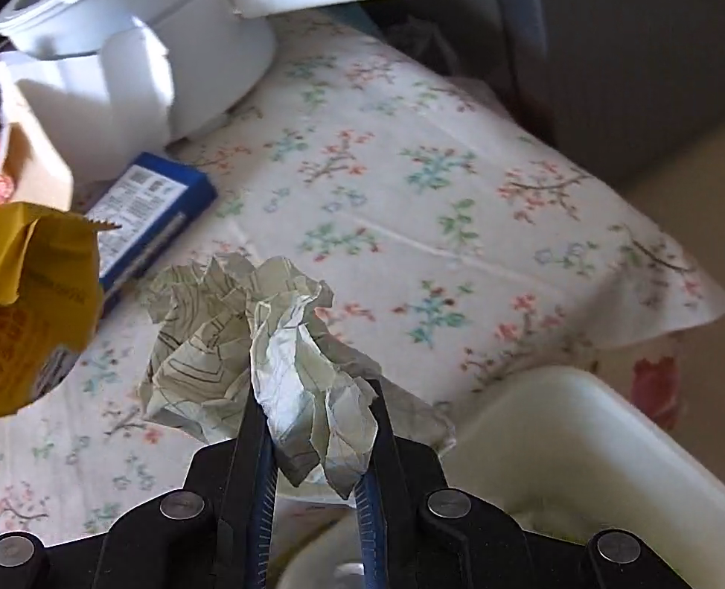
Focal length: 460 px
between the crumpled white paper ball @ (269, 343) and the bin @ (649, 462) which is further from camera
1) the crumpled white paper ball
2) the bin
2
So how far away from us is the point at (310, 432) in this picture?
1) 5 cm
2) 10 cm
3) 21 cm
2
is the point at (286, 330) more distant from the lens than the point at (486, 119)
1) Yes
2) No
2
